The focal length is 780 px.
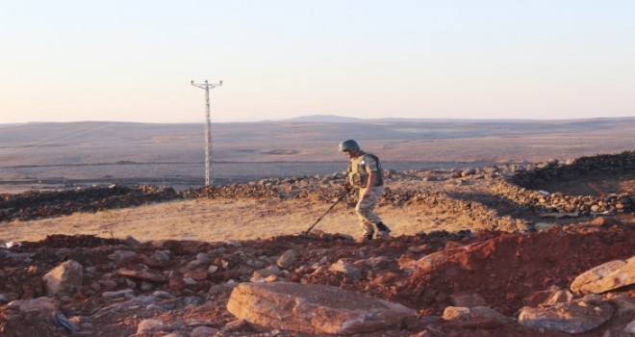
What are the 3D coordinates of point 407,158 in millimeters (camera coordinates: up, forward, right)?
(715, 55062, 6364)

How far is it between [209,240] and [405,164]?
34.7m

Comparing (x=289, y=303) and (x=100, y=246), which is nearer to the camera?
(x=289, y=303)

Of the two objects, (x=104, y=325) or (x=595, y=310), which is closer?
(x=595, y=310)

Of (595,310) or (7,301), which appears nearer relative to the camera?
(595,310)

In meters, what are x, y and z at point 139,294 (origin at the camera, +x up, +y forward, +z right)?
(-1.22, 7.57, -1.74)

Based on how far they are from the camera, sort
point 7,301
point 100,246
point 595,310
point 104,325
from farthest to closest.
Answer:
point 100,246
point 7,301
point 104,325
point 595,310

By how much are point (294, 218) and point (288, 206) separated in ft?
4.85

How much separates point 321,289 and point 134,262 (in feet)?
10.9

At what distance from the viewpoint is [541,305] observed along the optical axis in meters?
5.55

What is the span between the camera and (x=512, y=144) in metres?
67.3

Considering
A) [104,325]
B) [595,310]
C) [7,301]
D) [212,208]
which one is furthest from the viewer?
[212,208]

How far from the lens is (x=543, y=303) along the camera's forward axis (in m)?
5.77

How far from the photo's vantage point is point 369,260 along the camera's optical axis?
7555 millimetres

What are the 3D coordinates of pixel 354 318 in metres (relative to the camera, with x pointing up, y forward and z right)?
(-1.01, 5.28, 0.25)

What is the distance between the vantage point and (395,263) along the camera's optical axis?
24.7ft

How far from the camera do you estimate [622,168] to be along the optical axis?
734 inches

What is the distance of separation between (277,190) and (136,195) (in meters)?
4.05

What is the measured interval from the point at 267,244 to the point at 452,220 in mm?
6617

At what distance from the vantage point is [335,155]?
58.6 metres

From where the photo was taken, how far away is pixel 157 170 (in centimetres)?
4616

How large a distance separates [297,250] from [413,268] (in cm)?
226

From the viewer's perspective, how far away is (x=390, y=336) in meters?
5.19
